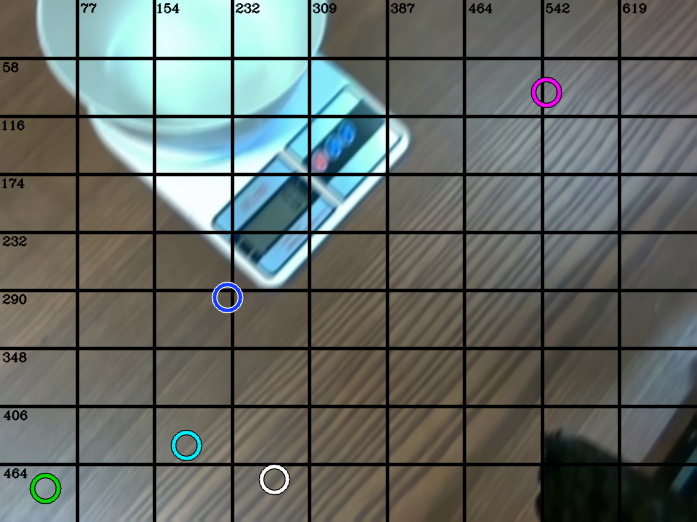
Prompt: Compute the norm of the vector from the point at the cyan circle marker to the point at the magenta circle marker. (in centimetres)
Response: about 36.6 cm

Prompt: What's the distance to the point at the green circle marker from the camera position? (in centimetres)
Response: about 34.3 cm

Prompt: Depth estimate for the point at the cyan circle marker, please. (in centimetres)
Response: about 36.2 cm

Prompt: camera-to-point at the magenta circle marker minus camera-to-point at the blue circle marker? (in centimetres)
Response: about 7.4 cm

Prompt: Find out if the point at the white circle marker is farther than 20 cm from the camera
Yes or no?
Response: yes

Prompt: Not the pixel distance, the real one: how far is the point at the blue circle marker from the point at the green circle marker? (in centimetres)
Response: about 16.4 cm

